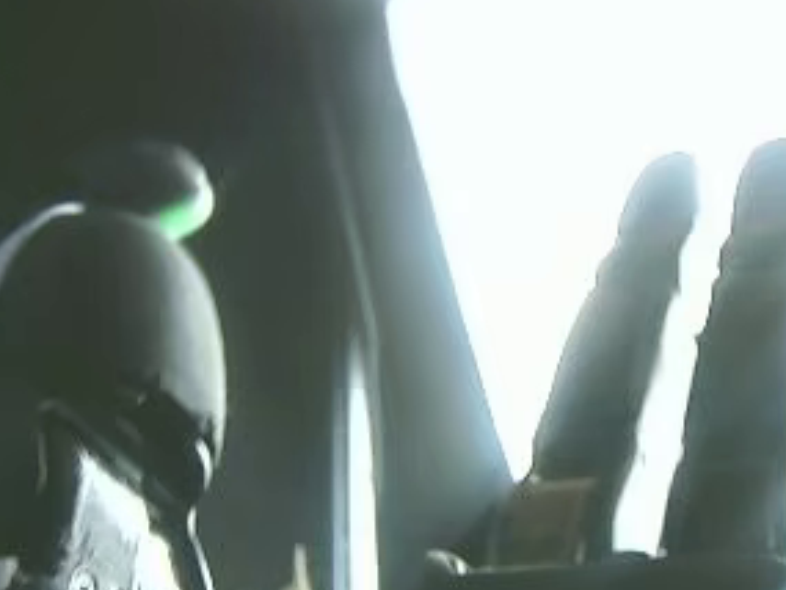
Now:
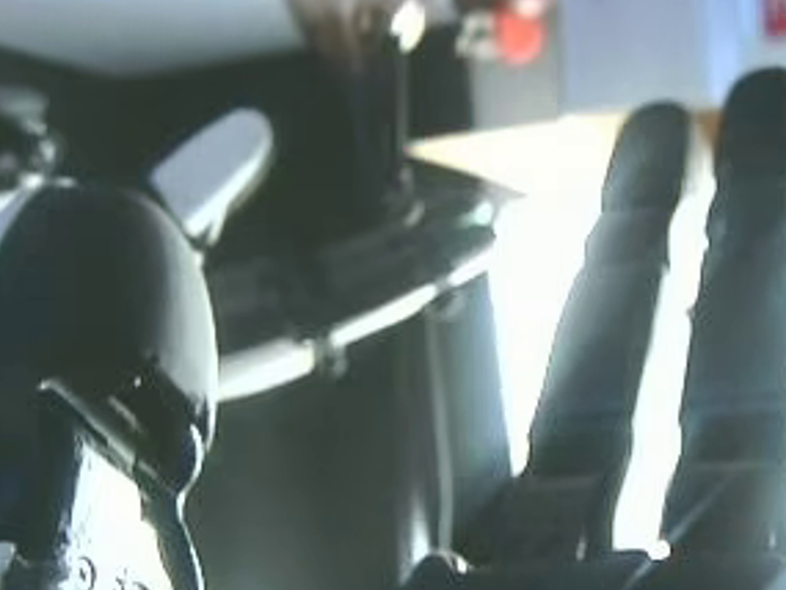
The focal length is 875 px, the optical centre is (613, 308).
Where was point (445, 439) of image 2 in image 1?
[362, 254]
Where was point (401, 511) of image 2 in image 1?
[325, 337]
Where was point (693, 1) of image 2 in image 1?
out of view
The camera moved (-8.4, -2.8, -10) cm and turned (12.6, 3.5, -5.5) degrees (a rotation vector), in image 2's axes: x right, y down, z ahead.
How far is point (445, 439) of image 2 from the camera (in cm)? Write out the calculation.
In image 1: (362, 254)
Lens distortion: small
Without the rotation = (362, 254) rotated by (-12.6, -3.5, 5.5) degrees = (298, 421)
Parallax in x = 298 − 445 = -147 px
Pixels from centre = 298 − 613 = -315 px
Depth = (focal length × move right − pixels from centre × move ahead) / parallax = (875 × (-8.4) − (-315) × (-10)) / (-147) = (-7350 − 3150) / (-147) = -10500 / (-147) = 71.4 cm
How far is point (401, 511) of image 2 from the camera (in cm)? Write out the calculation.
In image 1: (325, 337)
Lens distortion: small
Without the rotation = (325, 337) rotated by (-12.6, -3.5, 5.5) degrees = (244, 505)
Parallax in x = 244 − 401 = -157 px
Pixels from centre = 244 − 613 = -369 px
Depth = (focal length × move right − pixels from centre × move ahead) / parallax = (875 × (-8.4) − (-369) × (-10)) / (-157) = (-7350 − 3690) / (-157) = -11040 / (-157) = 70.3 cm
